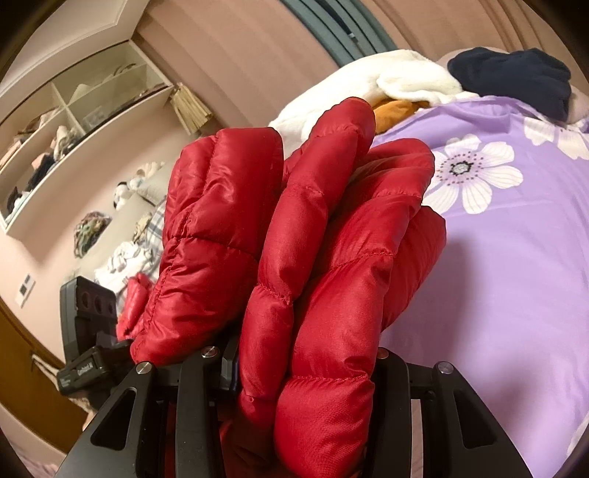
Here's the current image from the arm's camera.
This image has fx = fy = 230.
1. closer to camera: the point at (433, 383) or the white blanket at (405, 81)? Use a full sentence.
Between the point at (433, 383) and the white blanket at (405, 81), the one that comes first in depth is the point at (433, 383).
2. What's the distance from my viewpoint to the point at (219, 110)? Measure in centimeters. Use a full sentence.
The depth of the point at (219, 110) is 135.5 cm.
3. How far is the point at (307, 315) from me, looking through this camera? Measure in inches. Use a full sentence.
In this image, the depth of the point at (307, 315) is roughly 2.9 in.
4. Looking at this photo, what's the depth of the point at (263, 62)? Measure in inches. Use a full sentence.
In this image, the depth of the point at (263, 62) is roughly 37.9 in.
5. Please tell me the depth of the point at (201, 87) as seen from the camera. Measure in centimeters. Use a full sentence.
The point at (201, 87) is at a depth of 121.8 cm.
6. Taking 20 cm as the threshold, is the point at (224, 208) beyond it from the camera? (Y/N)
N.
